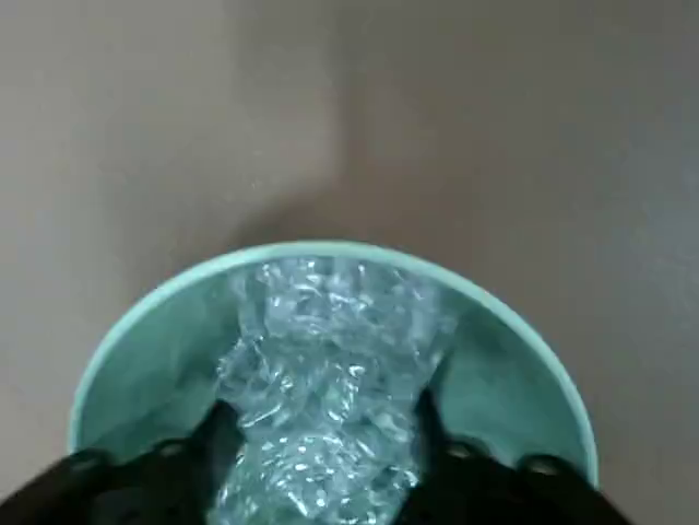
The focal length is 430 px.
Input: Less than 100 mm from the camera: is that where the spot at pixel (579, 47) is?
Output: nope
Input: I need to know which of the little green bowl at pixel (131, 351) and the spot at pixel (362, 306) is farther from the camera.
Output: the spot at pixel (362, 306)
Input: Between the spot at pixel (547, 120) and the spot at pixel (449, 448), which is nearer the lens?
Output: the spot at pixel (449, 448)
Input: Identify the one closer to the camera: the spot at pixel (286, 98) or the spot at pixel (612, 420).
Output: the spot at pixel (286, 98)
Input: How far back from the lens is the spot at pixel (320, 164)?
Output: 142 mm
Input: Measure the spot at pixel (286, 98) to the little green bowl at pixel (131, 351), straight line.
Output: 89 mm
